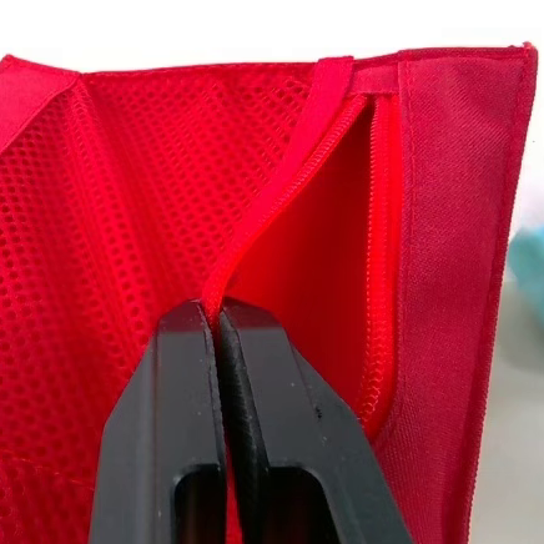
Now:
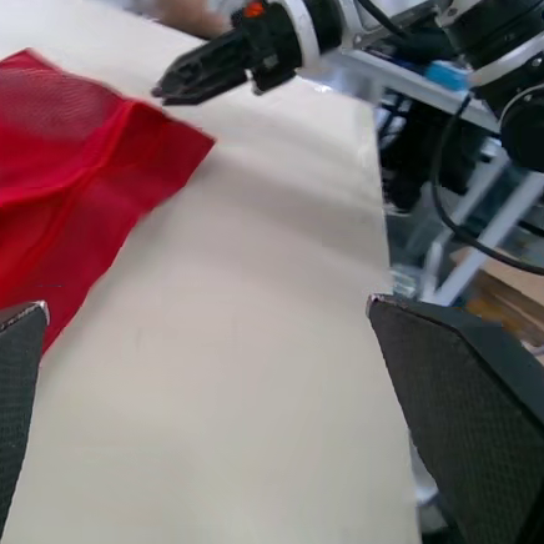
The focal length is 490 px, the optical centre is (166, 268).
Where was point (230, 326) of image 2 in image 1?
out of view
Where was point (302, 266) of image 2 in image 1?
out of view
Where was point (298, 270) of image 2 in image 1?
out of view
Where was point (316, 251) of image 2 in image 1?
out of view
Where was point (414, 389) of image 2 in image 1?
on the gripper
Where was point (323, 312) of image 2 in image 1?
out of view
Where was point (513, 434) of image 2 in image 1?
on the gripper
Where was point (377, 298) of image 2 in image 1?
on the gripper
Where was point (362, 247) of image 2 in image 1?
out of view
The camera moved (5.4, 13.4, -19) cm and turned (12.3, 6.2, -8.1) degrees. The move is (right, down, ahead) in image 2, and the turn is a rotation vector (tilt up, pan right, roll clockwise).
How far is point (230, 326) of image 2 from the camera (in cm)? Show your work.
Same point in image 1: out of view, so can't triangulate
Depth ≈ 24.5 cm
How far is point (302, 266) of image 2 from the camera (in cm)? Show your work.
Same point in image 1: out of view, so can't triangulate
Depth ≈ 30.9 cm
